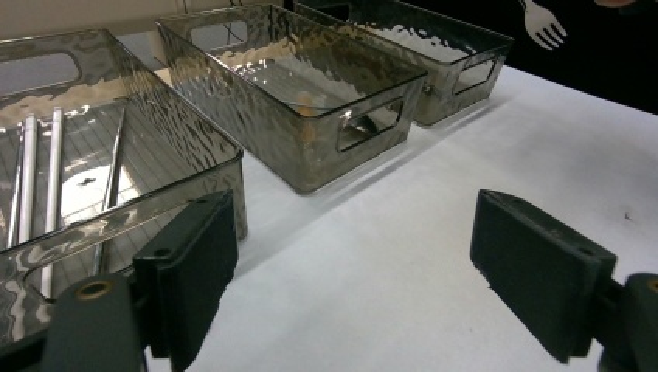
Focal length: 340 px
Q: What's the range from the camera to the spot at column 562, row 127? Answer in cm. Reply in plain English.
A: 41.5 cm, roughly.
Q: Compare the spot at column 629, row 132 with the spot at column 312, row 250: which one is closer to the camera? Reply in plain English.
A: Pretty sure it's the spot at column 312, row 250.
Q: If I drew a straight line from the spot at column 453, row 244 to the spot at column 199, row 315, how long would it be? Answer in cm. Reply in plain English.
A: Roughly 22.8 cm.
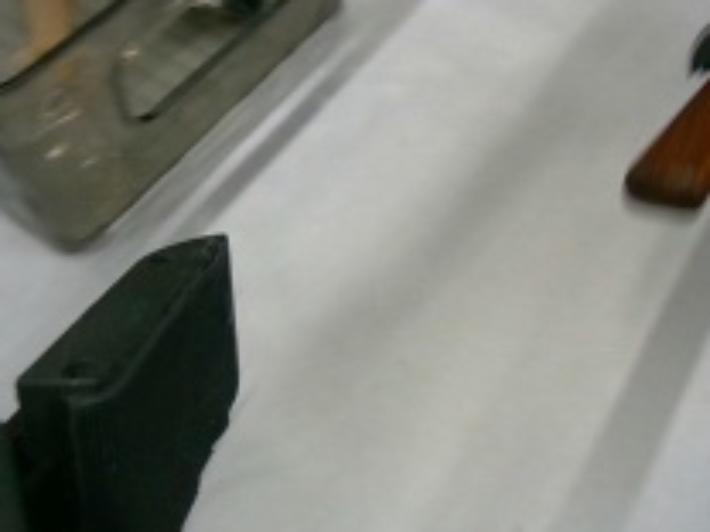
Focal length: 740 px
Q: What's the range from the camera to the spot at column 370, row 271? Answer in cm. Reply in plain English.
A: 24.3 cm, roughly.
Q: Compare the spot at column 107, row 387 with the spot at column 541, row 380: which one is closer to the camera? Reply in plain English.
A: Pretty sure it's the spot at column 107, row 387.
Q: If I drew a straight line from the spot at column 107, row 387 to the spot at column 271, row 161, how long would it be? Answer in cm. Reply in plain English.
A: Roughly 20.0 cm.
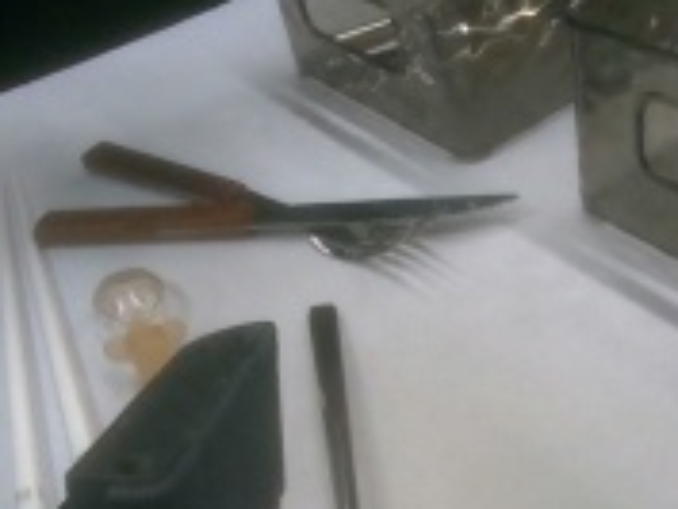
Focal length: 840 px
Q: What's the range from the camera to the spot at column 457, row 388? Answer in cm. Reply in plain English.
A: 25.6 cm, roughly.
Q: Compare the spot at column 553, row 495 with the spot at column 216, row 97: which one is closer to the camera? Reply in plain English.
A: Pretty sure it's the spot at column 553, row 495.
Q: If I drew a straight line from the spot at column 189, row 292 to the spot at column 216, row 97, how long would it be? Answer in cm. Reply in plain English.
A: Roughly 15.9 cm.
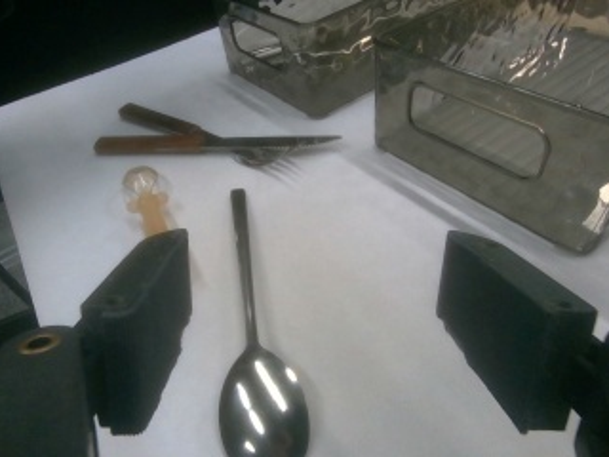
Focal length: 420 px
Q: What's the range from the camera to the spot at column 61, row 433? Answer in cm. Reply in plain English.
A: 4.7 cm, roughly.
Q: Compare the spot at column 600, row 311 with the spot at column 528, row 246: which one is closer to the camera? Reply in plain English.
A: Pretty sure it's the spot at column 600, row 311.
Q: If I drew a straight line from the spot at column 360, row 115 to the spot at column 528, row 246, how long would it be? Answer in cm. Reply in plain English.
A: Roughly 16.7 cm.
